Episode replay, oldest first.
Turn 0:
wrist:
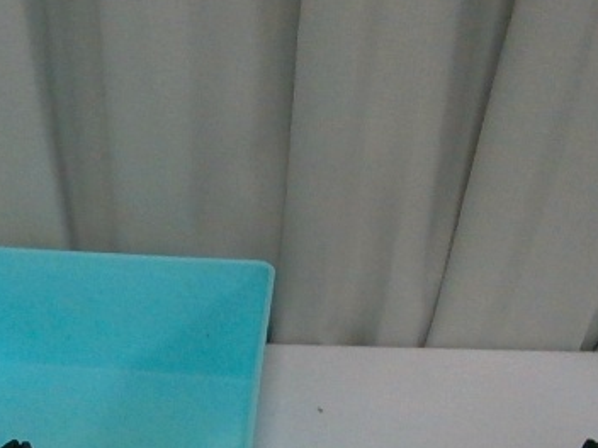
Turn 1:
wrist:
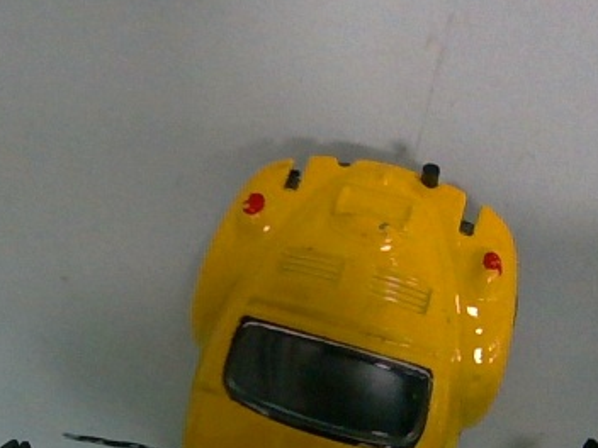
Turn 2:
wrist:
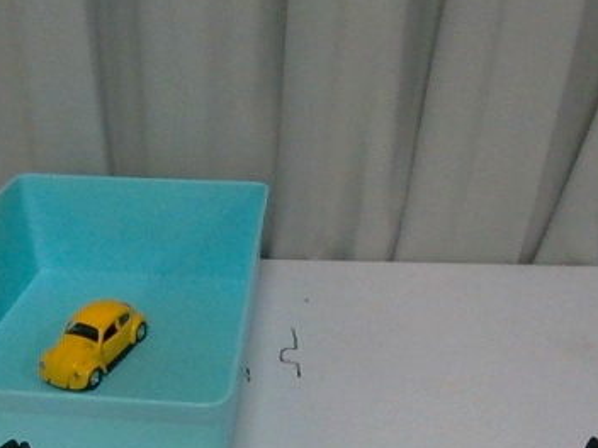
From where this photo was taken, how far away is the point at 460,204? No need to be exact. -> 65 cm
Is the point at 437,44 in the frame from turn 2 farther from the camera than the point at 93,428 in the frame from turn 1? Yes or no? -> Yes
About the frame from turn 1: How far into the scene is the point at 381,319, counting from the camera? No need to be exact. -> 9 cm
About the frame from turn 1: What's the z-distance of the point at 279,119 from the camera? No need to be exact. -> 11 cm
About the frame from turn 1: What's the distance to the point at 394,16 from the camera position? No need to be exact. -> 10 cm
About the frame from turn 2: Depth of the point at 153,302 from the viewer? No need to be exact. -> 60 cm
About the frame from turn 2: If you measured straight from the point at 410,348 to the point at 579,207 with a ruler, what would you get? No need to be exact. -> 22 cm
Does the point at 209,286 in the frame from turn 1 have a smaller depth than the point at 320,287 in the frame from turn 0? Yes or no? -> Yes
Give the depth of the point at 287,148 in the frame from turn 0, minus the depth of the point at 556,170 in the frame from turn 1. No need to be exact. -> 39 cm
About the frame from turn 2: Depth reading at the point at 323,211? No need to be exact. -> 65 cm
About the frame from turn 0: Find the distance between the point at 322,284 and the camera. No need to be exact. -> 54 cm
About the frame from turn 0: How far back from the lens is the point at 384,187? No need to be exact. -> 50 cm
